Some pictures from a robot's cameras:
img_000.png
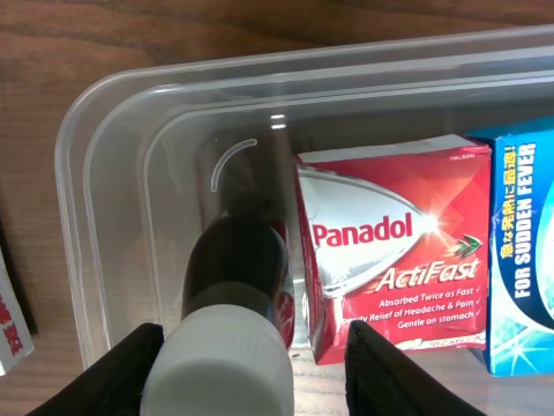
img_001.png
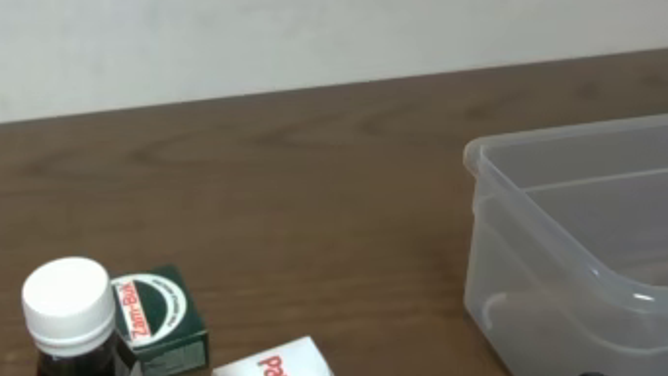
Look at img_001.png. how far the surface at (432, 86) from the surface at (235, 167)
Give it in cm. 25.4 centimeters
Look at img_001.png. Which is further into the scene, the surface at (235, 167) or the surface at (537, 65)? the surface at (537, 65)
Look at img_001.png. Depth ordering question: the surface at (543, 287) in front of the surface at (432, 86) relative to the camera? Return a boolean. true
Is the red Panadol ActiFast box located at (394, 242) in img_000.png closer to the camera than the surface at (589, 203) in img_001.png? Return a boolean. true
